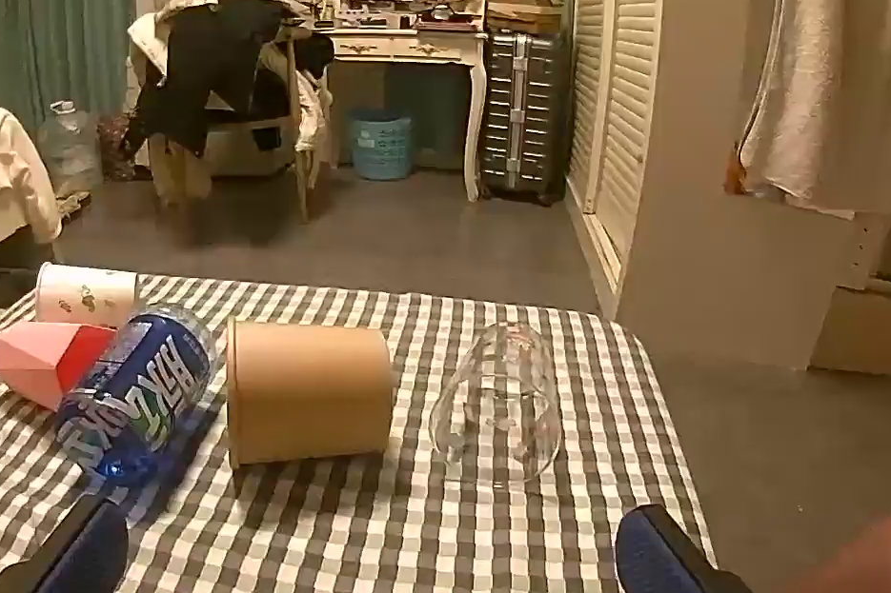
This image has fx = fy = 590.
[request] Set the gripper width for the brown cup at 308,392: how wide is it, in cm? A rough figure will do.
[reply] 9
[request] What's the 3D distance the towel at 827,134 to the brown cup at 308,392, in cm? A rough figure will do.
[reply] 130
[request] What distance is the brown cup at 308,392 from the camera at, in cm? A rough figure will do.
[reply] 30
